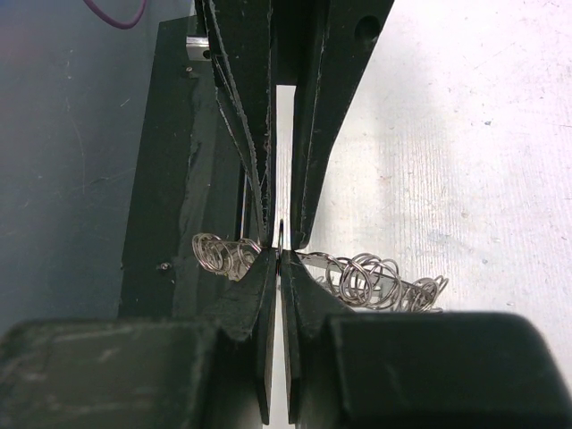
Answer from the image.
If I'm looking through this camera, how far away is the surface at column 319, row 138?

~4.8 inches.

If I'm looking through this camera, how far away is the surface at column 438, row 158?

~13.1 inches.

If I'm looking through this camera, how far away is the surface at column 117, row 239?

~15.6 inches.

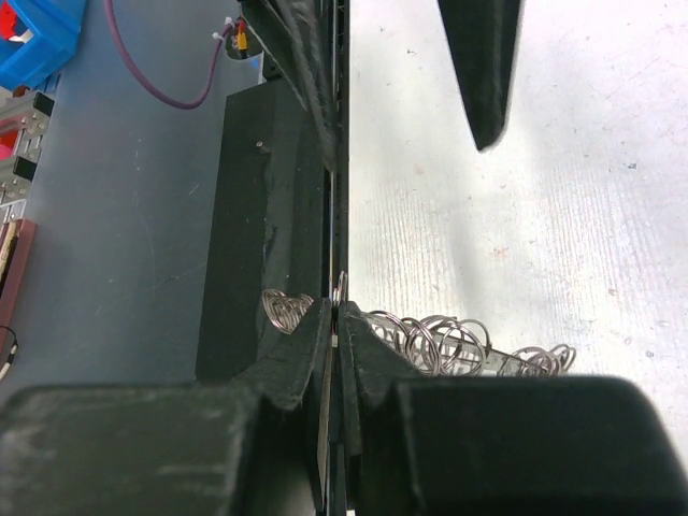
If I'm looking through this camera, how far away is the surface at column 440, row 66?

~15.6 inches.

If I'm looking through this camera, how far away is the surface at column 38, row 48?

~26.1 inches.

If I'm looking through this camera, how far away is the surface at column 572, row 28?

~13.8 inches.

